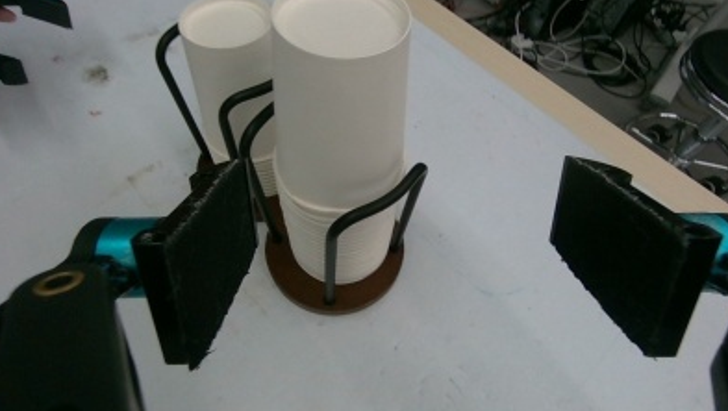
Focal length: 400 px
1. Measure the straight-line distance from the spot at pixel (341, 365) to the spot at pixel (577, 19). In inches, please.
66.7
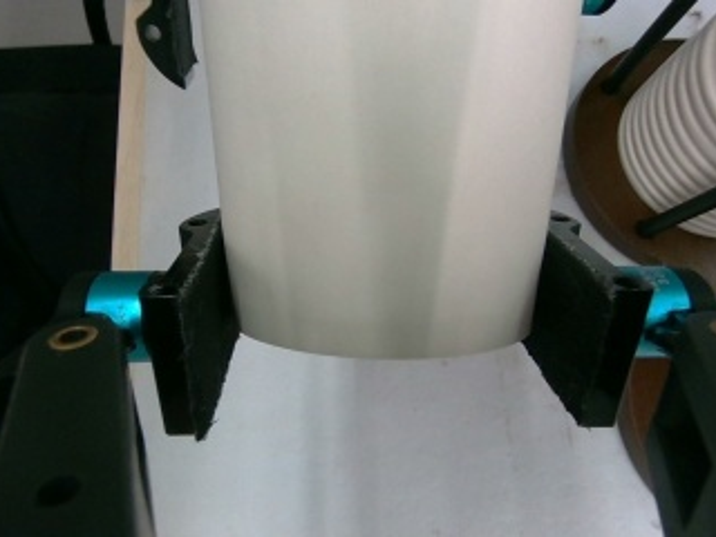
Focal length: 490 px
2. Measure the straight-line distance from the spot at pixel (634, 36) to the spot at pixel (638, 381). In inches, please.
6.3
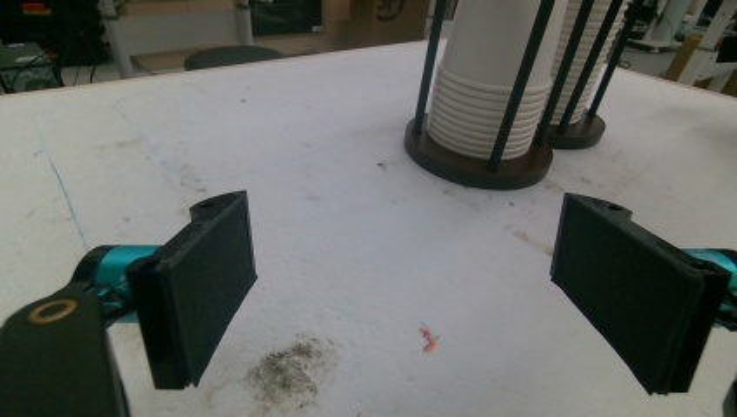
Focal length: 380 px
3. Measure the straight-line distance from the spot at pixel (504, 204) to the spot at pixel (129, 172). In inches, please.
9.1
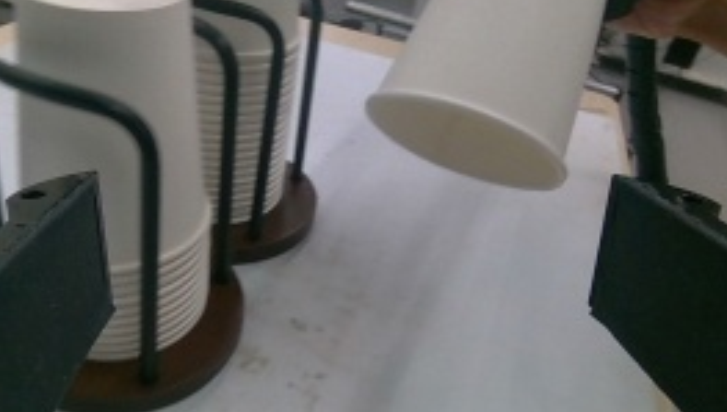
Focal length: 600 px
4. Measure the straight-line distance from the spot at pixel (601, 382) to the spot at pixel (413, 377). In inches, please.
3.6
